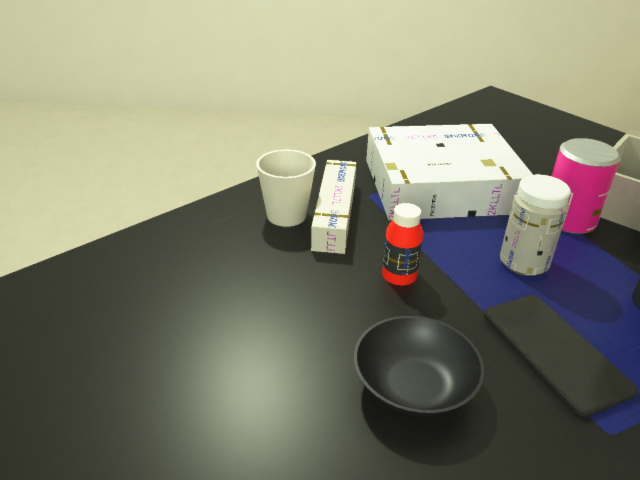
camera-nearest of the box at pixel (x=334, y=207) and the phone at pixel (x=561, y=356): the phone
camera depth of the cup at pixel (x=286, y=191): 30.1in
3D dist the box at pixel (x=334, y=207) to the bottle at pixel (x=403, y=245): 5.2in
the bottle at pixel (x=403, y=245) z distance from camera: 26.7in
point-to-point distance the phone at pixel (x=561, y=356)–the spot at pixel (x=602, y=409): 2.6in
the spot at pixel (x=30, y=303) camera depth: 26.5in
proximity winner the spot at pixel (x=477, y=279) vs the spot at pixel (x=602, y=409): the spot at pixel (x=602, y=409)
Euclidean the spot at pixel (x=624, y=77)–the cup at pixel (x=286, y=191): 108.7in
